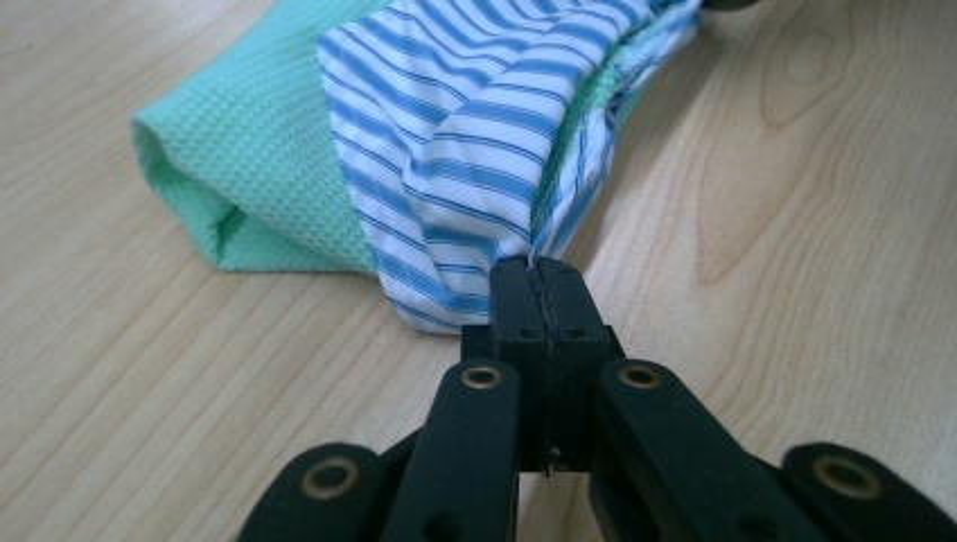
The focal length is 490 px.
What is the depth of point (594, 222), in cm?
13.6
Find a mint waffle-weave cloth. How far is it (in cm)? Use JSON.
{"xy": [258, 170], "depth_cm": 12.5}
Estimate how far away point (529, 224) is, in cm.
9.9
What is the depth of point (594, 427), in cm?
7.7
